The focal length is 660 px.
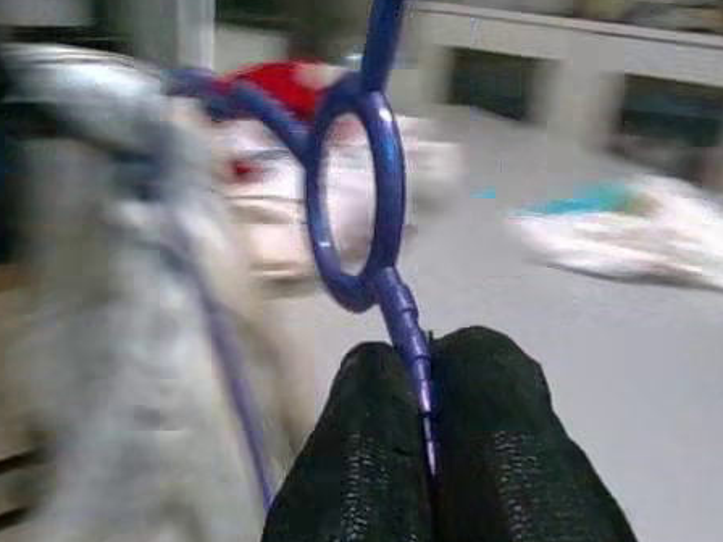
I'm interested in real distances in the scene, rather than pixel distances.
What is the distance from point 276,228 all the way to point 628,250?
0.30m

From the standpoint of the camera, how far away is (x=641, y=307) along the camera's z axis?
0.51m

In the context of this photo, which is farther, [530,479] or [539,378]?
[539,378]

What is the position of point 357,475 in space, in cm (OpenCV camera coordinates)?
(0.0, 2.0, 6.3)

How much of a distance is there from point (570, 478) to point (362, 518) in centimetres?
2.1

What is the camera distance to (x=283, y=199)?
507mm

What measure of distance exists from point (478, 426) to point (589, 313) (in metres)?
0.45

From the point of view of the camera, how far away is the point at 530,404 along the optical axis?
0.241 feet

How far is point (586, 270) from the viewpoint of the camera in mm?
563

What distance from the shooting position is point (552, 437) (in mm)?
68

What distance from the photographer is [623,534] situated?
6.0cm

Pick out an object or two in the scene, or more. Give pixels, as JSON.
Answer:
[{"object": "blue hanger", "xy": [363, 157]}]

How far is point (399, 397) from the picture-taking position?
0.08 metres

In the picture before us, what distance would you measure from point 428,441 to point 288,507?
2.2cm

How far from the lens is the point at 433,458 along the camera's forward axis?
0.252 ft

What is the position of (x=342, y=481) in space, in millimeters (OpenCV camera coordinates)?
(-2, 21, 63)
